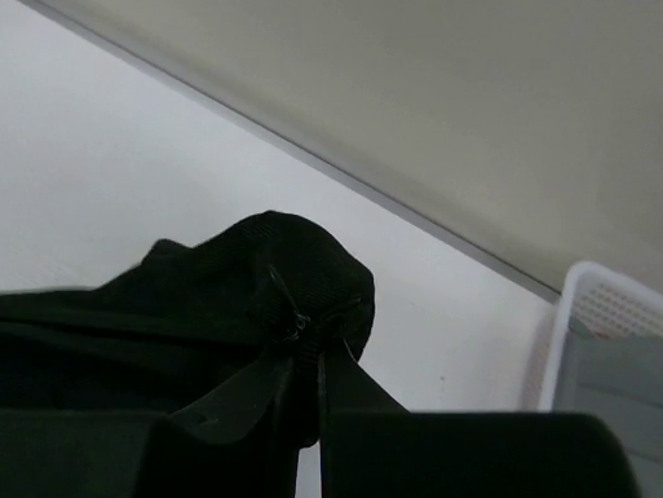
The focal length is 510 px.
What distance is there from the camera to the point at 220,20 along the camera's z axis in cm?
57.2

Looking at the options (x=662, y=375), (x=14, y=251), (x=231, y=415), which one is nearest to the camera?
(x=231, y=415)

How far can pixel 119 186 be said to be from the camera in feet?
1.920

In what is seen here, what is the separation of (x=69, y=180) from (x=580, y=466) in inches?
24.85

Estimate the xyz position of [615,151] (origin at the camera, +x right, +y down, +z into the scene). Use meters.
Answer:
(0.278, -0.095, 0.494)

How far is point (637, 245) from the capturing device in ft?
1.905

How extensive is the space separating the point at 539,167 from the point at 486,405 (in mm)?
279

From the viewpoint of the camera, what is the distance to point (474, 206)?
64.4 centimetres

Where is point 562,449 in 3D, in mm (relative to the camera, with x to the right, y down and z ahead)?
(15, 13, 32)

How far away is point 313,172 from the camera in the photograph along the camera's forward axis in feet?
2.183

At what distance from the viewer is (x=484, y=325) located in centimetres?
63.7

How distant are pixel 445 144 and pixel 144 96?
1.249 feet

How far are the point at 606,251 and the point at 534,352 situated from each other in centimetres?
15.2

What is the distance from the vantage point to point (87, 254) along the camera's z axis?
0.542 m

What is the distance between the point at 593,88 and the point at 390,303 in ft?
1.019

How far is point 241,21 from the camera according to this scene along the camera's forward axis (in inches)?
22.09

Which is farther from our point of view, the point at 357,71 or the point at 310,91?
the point at 310,91

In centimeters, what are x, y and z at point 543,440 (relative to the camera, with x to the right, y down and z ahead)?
(1.4, 1.3, 3.3)

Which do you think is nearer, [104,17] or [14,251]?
[14,251]

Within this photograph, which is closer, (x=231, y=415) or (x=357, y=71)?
(x=231, y=415)

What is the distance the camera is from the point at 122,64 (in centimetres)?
65.7

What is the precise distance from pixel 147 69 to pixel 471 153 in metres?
0.427

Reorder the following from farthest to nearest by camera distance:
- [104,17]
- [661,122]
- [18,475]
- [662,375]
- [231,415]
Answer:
[104,17]
[662,375]
[661,122]
[231,415]
[18,475]
